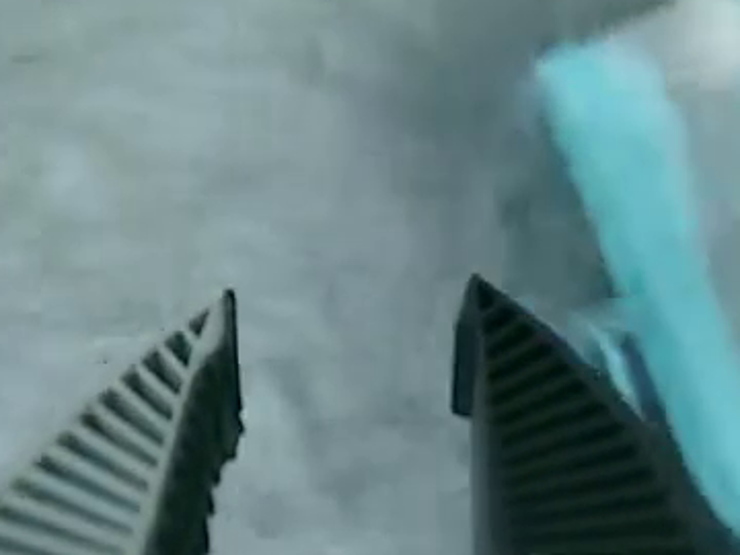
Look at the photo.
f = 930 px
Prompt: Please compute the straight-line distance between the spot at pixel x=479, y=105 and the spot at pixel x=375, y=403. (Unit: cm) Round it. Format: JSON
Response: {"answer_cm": 7}

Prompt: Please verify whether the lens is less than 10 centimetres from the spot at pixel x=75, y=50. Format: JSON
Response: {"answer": false}

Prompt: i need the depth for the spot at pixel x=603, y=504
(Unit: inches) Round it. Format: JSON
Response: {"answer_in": 4}

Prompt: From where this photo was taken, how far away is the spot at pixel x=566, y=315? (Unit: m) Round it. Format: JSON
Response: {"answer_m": 0.21}

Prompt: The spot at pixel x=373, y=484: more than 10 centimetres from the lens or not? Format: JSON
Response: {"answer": true}

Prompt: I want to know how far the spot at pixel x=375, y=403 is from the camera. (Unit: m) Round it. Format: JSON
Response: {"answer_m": 0.21}

